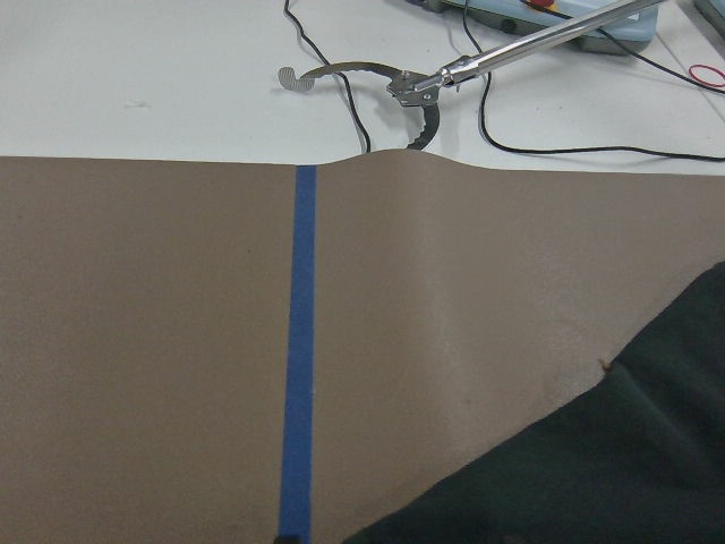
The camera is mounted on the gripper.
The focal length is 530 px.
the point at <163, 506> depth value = 17.0 cm
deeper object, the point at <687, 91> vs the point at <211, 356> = the point at <687, 91>
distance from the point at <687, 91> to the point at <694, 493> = 50.9 cm
